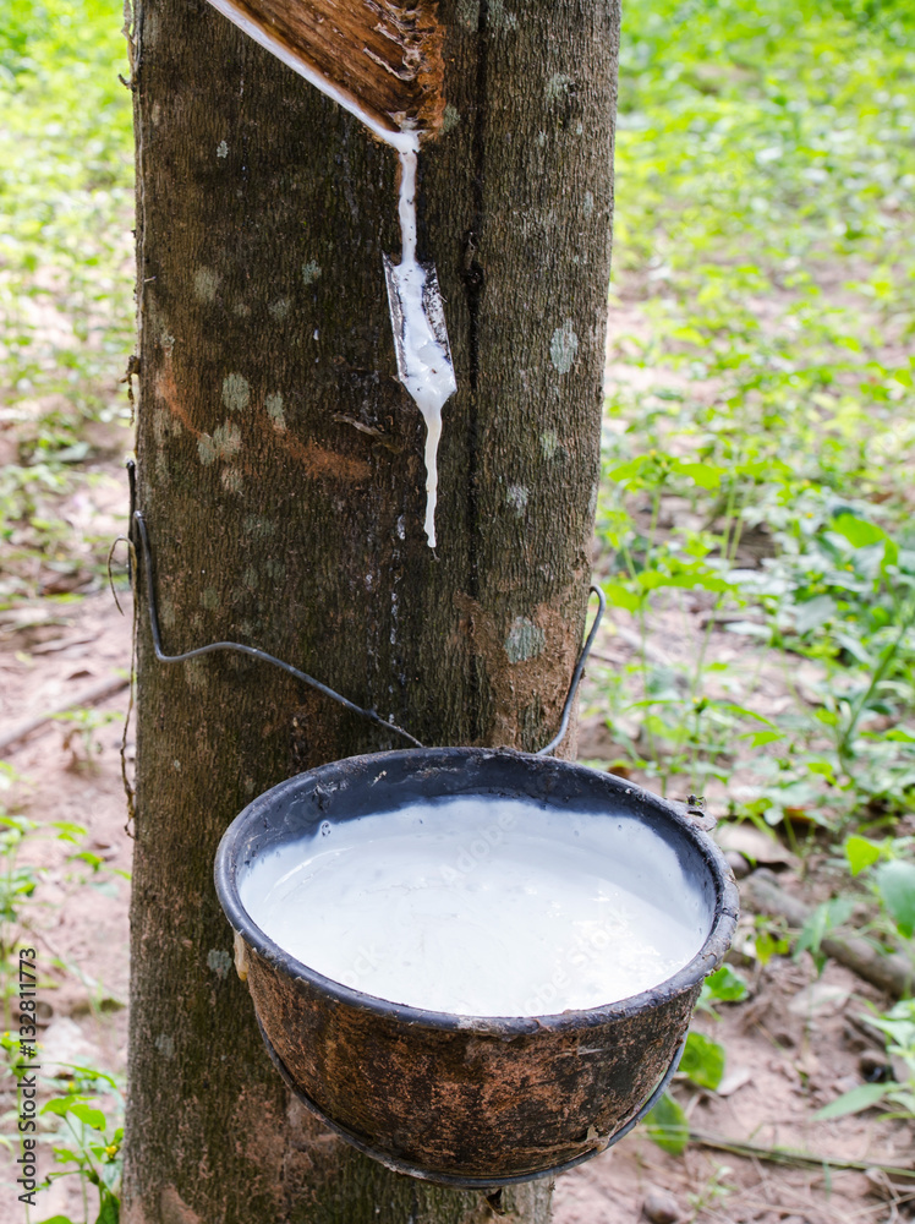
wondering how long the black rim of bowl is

15.0 cm

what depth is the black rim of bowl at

39.9 cm

